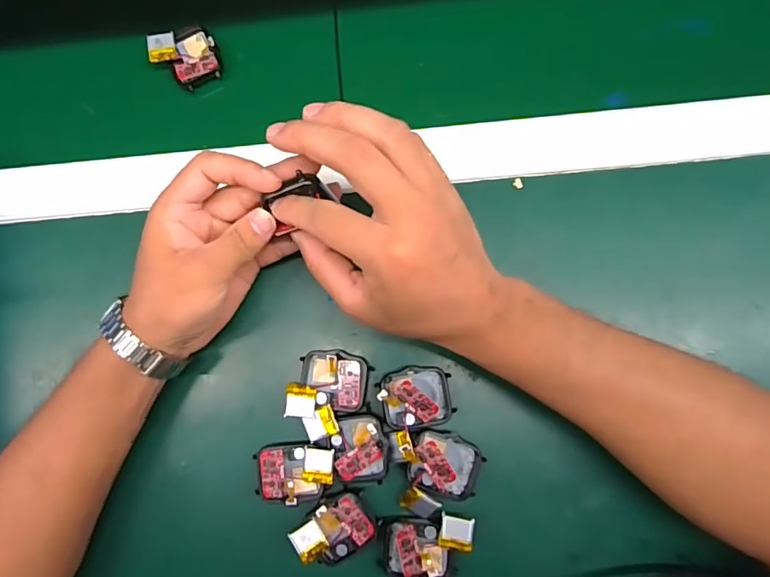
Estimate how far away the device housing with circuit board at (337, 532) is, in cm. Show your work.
Opposite edges: (296, 553), (366, 511)
Physical size ≈ 5.2 cm
Size in the image = sqrt((366 - 296)^2 + (553 - 511)^2) = 82 px
Focal length ≈ 490 px
Depth = focal length * physical size / size in the image = 490 * 5.2 / 82 = 31.1 cm
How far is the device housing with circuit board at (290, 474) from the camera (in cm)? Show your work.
Opposite edges: (257, 474), (334, 475)
Physical size ≈ 5.0 cm
Size in the image = sqrt((334 - 257)^2 + (475 - 474)^2) = 77 px
Depth = focal length * physical size / size in the image = 490 * 5.0 / 77 = 31.8 cm
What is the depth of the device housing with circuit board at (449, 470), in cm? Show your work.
Opposite edges: (406, 464), (475, 484)
Physical size ≈ 4.5 cm
Size in the image = sqrt((475 - 406)^2 + (484 - 464)^2) = 72 px
Depth = focal length * physical size / size in the image = 490 * 4.5 / 72 = 30.6 cm
